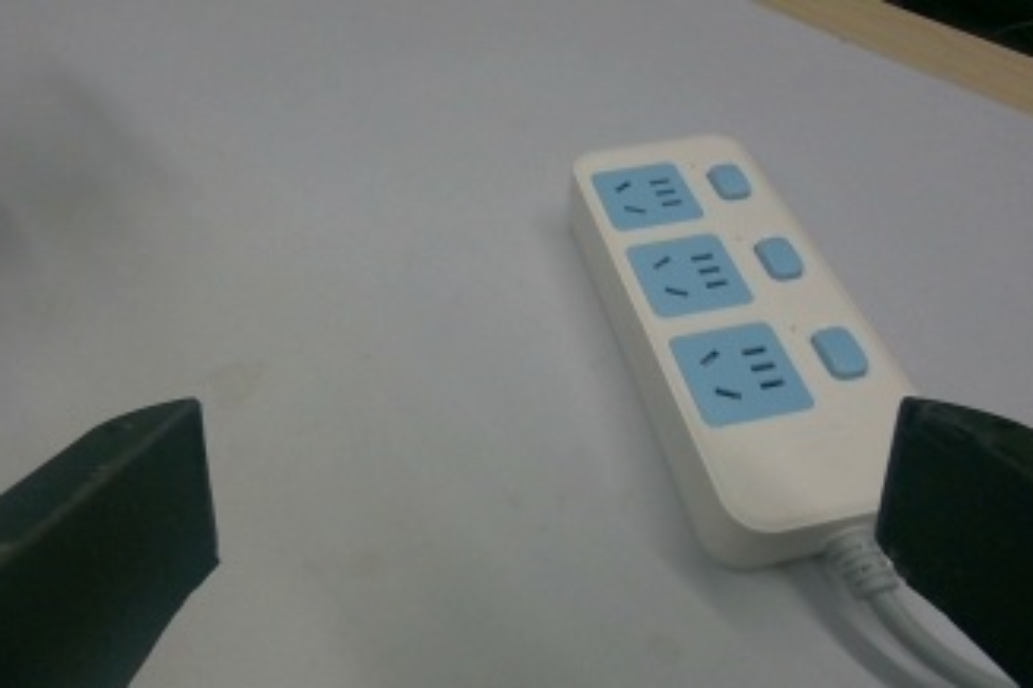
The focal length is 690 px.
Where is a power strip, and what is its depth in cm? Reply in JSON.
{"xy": [717, 318], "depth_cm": 21.9}
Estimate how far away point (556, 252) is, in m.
0.279
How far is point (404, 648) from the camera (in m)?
0.189
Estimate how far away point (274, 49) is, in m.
0.384
